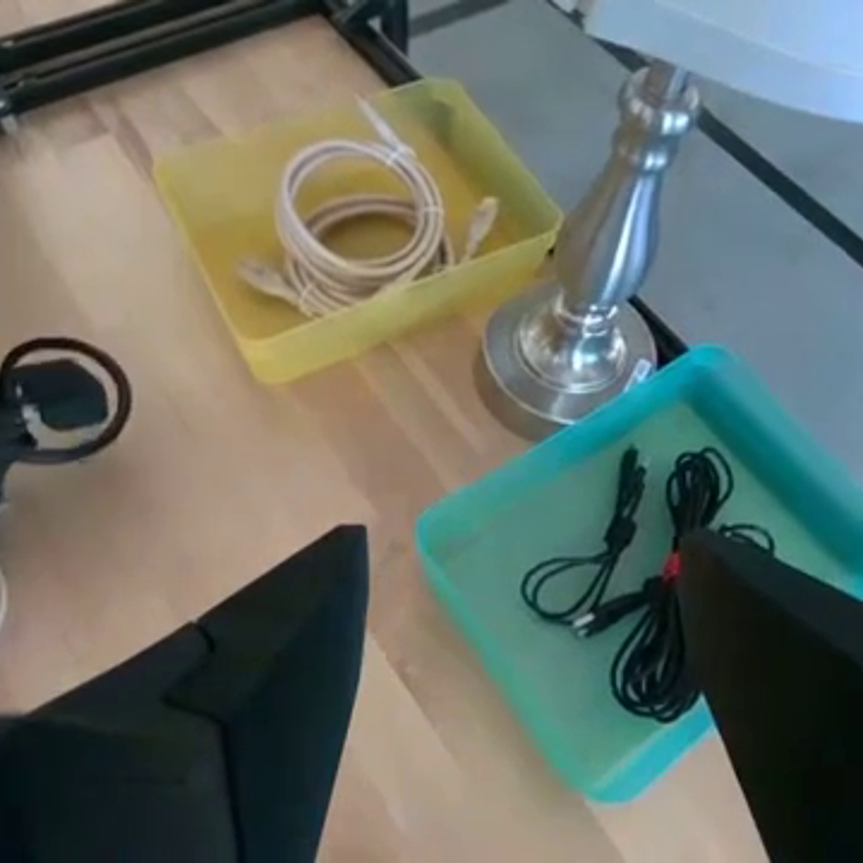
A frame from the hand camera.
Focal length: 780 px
**Straight-line distance, gripper fingertips to the teal tray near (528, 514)? (Unit: m) Roughly is fine. Reply in plain English.**
0.42 m in a straight line.

